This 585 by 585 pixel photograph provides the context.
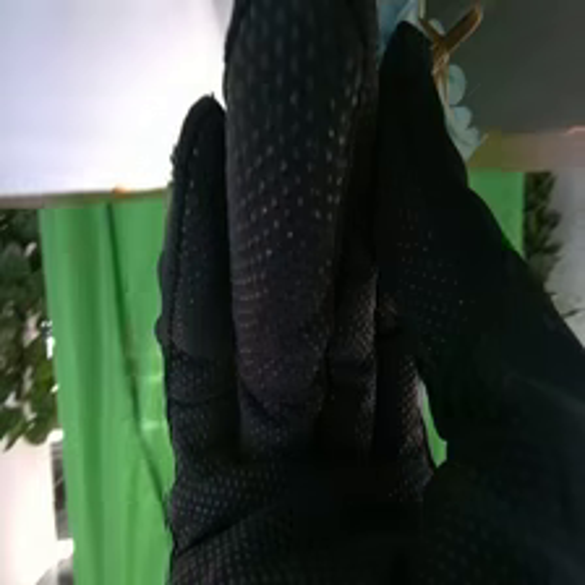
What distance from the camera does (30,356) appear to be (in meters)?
2.335

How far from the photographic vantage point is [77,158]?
224 millimetres

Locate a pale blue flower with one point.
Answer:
(458, 116)

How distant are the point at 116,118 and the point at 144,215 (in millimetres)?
1102

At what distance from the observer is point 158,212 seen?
3.830 ft

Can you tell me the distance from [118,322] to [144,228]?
0.755 ft

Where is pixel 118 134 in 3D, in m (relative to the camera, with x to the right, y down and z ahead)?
(-0.120, -0.060, 0.199)

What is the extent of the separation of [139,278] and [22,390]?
1989mm

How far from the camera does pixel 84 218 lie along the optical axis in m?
1.145

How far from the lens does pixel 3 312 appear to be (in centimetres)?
215.2

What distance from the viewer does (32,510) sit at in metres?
2.486

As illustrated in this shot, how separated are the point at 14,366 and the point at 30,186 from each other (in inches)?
109.70

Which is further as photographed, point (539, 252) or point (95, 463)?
point (539, 252)

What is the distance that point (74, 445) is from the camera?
114.9 centimetres

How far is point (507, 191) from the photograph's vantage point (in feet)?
3.835

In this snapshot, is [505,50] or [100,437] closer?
[505,50]

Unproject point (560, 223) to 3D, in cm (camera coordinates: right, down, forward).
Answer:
(216.2, -30.9, 239.0)

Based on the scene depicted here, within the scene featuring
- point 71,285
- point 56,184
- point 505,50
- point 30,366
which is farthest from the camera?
point 30,366
